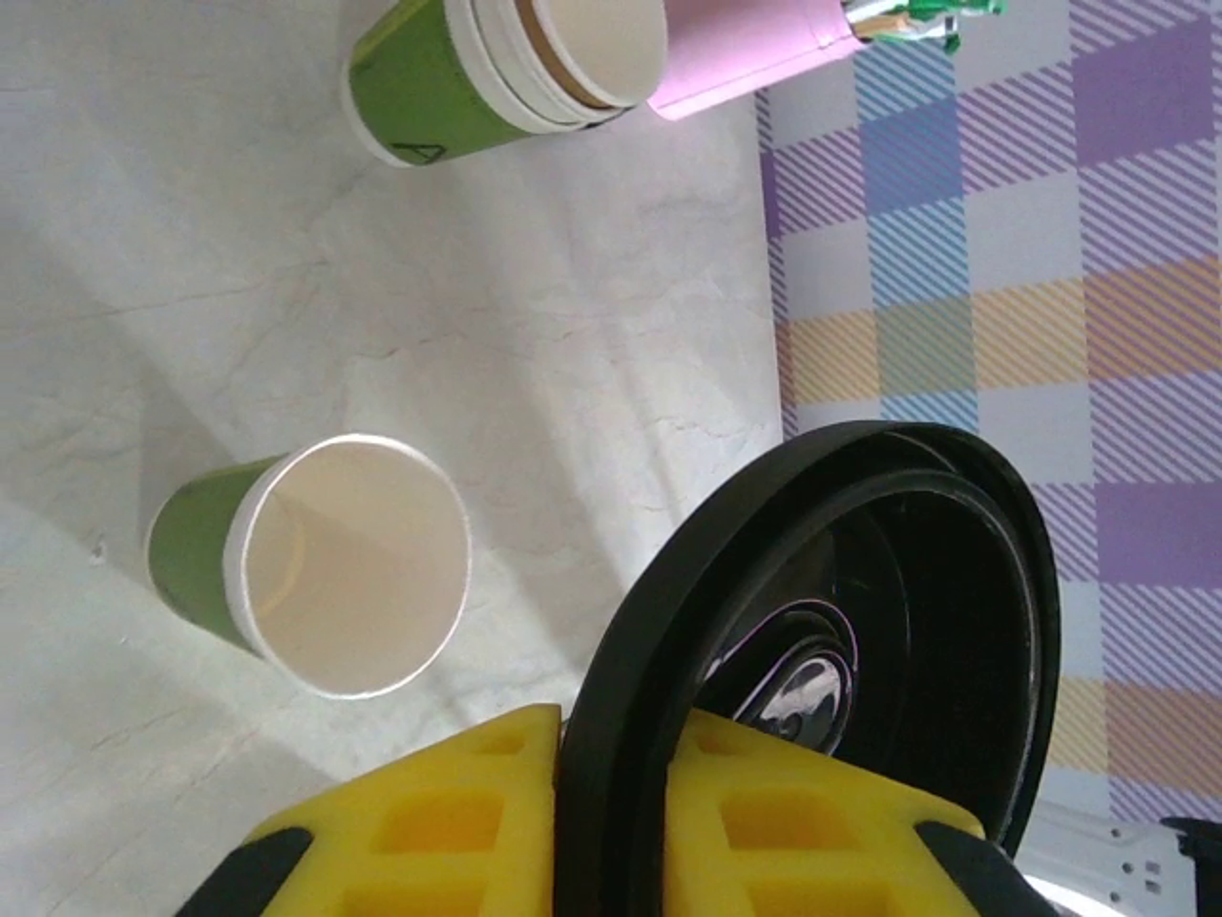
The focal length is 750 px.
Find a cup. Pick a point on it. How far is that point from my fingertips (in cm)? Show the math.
Where the fingertips would meet: pixel (606, 744), depth ≈ 9.3 cm
Cup: pixel (319, 558), depth ≈ 32.6 cm
Ahead = object depth - fingertip depth = 32.6 - 9.3 = 23.3 cm
Right of the fingertips ≈ -12.3 cm
Down from the fingertips ≈ 0.7 cm
Total distance = √(ahead² + right² + down²) = √(23.3² + (-12.3)² + 0.7²) = 26.4 cm
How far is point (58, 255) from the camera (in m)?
0.27
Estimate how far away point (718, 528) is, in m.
0.07
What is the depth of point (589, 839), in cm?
6.8
